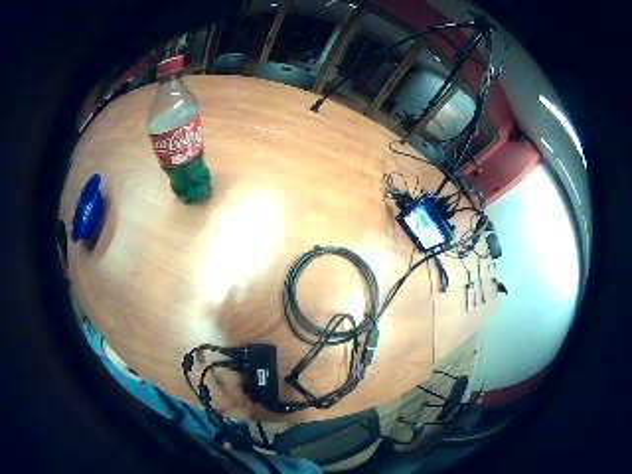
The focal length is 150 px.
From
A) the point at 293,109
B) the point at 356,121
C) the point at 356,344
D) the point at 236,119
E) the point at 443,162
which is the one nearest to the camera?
the point at 356,344

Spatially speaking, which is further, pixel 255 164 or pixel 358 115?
pixel 358 115

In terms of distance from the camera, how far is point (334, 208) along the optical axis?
0.314m

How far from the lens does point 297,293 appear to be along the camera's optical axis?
0.214 meters

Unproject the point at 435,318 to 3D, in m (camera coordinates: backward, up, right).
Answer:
(-0.287, -0.239, 0.302)

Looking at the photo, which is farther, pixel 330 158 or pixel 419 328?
pixel 330 158

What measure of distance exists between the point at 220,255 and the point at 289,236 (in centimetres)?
11.5

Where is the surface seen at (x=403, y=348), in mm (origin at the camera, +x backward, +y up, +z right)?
(-224, -248, 171)

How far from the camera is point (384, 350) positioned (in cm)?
21.2

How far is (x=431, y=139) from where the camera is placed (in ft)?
4.403

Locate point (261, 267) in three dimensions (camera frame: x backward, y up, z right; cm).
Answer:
(-21.0, -5.9, -8.8)

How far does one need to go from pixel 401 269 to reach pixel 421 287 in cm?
8.4

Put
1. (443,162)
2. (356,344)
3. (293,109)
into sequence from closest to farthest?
1. (356,344)
2. (293,109)
3. (443,162)

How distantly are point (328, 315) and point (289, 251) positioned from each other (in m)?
0.120

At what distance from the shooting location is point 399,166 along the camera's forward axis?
55.0cm

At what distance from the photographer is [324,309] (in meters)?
0.217

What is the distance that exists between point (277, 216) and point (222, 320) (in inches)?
7.36

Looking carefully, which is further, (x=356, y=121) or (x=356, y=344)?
(x=356, y=121)

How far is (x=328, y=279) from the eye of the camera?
24.2 centimetres

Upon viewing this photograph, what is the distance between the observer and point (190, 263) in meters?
0.168

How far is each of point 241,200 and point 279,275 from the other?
14.7 centimetres

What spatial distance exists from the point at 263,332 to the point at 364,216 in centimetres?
30.0

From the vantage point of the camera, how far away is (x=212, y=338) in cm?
13.7
